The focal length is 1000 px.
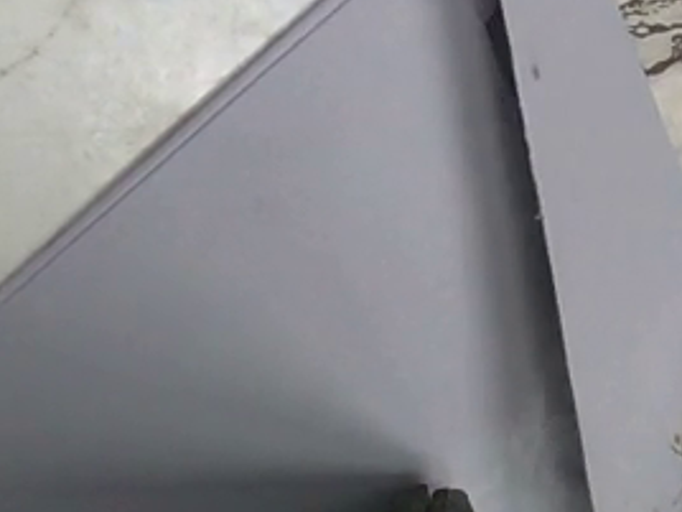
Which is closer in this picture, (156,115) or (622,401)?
(156,115)

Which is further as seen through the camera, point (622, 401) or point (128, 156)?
point (622, 401)

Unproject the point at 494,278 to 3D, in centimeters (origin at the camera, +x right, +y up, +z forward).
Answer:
(2.2, -0.3, 13.9)

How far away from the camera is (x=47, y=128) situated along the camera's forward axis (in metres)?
0.104

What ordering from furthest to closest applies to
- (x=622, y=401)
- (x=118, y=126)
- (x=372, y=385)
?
(x=622, y=401) > (x=372, y=385) > (x=118, y=126)

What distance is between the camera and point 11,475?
0.382 ft

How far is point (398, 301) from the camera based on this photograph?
13.2 cm

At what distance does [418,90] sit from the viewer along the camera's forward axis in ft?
0.399

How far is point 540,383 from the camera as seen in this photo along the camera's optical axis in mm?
151

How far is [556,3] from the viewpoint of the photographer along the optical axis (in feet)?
0.409

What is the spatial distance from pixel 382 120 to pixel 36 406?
0.167ft

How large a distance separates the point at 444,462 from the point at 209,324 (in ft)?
0.154

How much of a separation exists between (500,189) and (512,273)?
0.53 inches

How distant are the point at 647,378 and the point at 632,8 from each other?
6.1 cm

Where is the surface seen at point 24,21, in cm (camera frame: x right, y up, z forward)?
(-2.9, 2.1, 10.0)

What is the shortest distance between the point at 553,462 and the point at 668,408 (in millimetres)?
24

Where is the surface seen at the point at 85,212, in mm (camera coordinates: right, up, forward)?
(-26, 4, 109)

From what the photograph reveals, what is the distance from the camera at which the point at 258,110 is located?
114 mm

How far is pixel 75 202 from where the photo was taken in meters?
0.108

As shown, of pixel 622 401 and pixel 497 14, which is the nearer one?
pixel 497 14

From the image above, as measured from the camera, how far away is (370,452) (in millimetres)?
140

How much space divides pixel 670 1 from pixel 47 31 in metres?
0.080

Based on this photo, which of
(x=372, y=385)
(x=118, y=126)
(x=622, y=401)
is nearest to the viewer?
(x=118, y=126)
